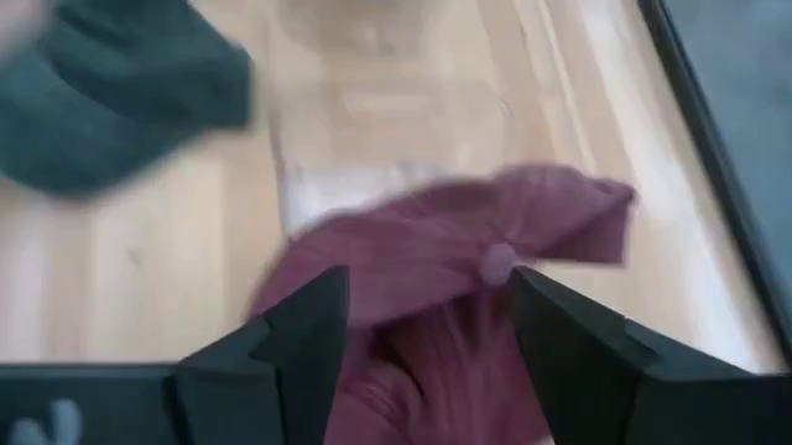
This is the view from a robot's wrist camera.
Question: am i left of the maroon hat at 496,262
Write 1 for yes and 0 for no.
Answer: 1

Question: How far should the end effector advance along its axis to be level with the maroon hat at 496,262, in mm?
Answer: Looks like 47 millimeters.

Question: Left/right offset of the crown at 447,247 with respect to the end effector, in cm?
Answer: Maybe 1.2 centimeters right.

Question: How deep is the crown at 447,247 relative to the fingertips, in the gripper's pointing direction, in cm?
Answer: That'd be 5.6 centimeters.

